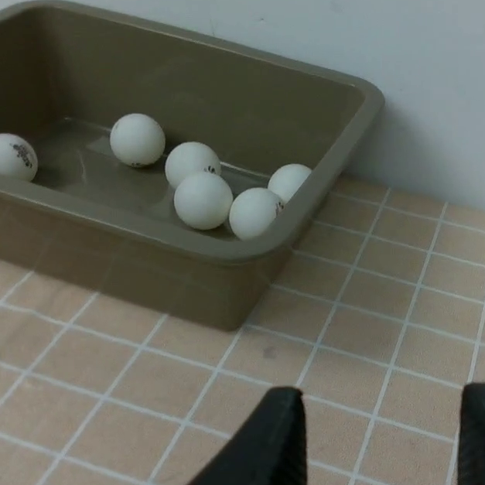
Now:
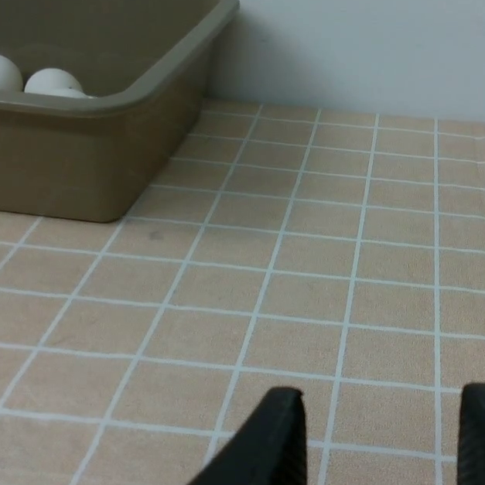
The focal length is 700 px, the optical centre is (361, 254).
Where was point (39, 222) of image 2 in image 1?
[163, 320]
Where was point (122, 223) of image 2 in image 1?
[240, 332]
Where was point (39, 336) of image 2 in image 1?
[149, 470]
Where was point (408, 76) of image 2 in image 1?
out of view
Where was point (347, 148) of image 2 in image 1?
[469, 260]
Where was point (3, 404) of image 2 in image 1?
out of view
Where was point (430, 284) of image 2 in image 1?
out of view
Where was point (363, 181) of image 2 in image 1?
[481, 308]
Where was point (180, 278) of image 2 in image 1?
hidden
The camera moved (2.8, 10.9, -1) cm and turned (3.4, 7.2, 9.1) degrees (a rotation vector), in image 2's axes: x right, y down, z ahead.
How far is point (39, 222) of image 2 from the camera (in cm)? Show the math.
In image 1: (163, 320)
Lens distortion: small
With the camera's turn undone = (163, 320) rotated by (-3.4, -7.2, -9.1) degrees = (79, 405)
Parallax in y = 405 - 222 = 183 px
Pixels from centre = 405 - 254 = 151 px
Depth = (focal length × move down - pixels from centre × move ahead) / parallax = (700 × 10.9 - 151 × (-1)) / 183 = (7630 - (-151)) / 183 = 7781 / 183 = 42.5 cm
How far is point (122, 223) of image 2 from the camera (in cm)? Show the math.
In image 1: (240, 332)
Lens distortion: small
With the camera's turn undone = (240, 332) rotated by (-3.4, -7.2, -9.1) degrees = (164, 403)
Parallax in y = 403 - 223 = 180 px
Pixels from centre = 403 - 254 = 149 px
Depth = (focal length × move down - pixels from centre × move ahead) / parallax = (700 × 10.9 - 149 × (-1)) / 180 = (7630 - (-149)) / 180 = 7779 / 180 = 43.2 cm
